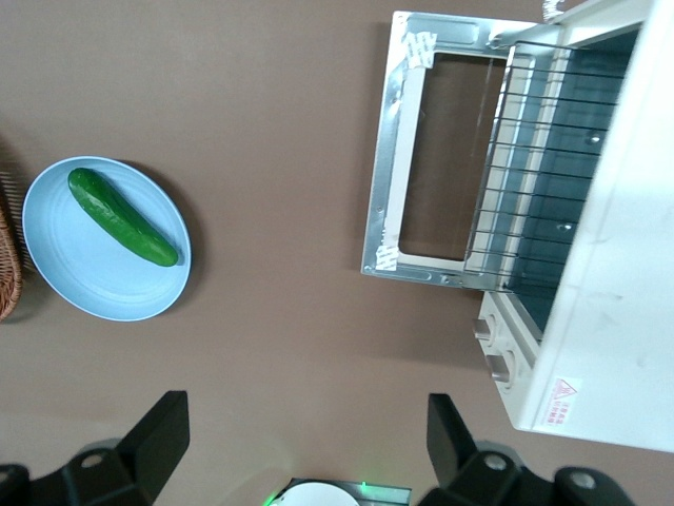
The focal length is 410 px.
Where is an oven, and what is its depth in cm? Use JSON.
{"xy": [516, 125], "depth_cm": 42.7}
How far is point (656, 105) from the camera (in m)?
0.260
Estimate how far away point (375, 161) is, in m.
0.459
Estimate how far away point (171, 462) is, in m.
0.121
